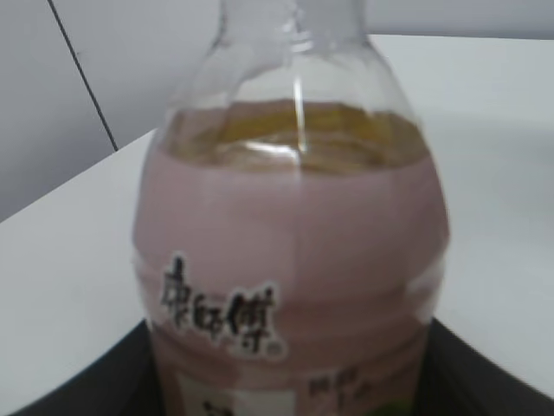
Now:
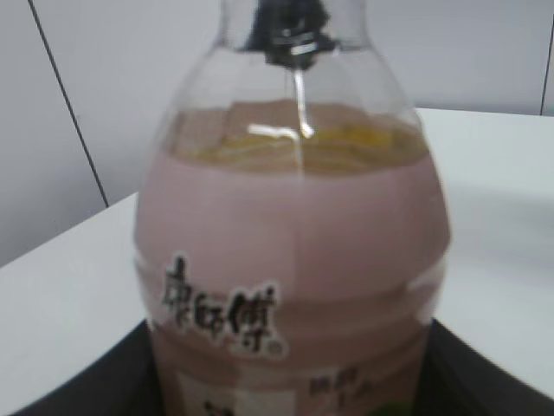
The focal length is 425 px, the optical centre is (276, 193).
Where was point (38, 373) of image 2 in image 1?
[55, 320]
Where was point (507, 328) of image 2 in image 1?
[539, 263]
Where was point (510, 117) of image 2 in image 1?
[538, 41]
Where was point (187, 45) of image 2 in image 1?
out of view
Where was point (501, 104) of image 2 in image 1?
[528, 27]
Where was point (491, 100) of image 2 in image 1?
[517, 23]
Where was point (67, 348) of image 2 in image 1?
[82, 295]
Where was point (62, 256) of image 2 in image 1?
[71, 203]
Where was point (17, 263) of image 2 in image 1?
[26, 211]
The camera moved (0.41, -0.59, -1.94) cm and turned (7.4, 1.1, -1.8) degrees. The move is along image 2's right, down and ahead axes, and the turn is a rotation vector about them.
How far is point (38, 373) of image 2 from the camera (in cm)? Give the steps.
Same point in image 1: (55, 320)
Lens distortion: small
With the camera's turn undone = (55, 320) rotated by (-7.4, -1.1, 1.8) degrees = (28, 377)
Disparity in x = 28 - 38 = -10 px
Pixels from centre = 28 - 276 = -248 px
Depth = (focal length * move right - pixels from centre * move ahead) / disparity = (425 * 0.41 - (-248) * (-1.94)) / (-10) = (174.25 - 481.12) / (-10) = -306.87 / (-10) = 30.7 cm
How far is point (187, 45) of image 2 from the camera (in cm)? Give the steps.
Same point in image 1: out of view, so can't triangulate
Estimated depth ≈ 63.8 cm
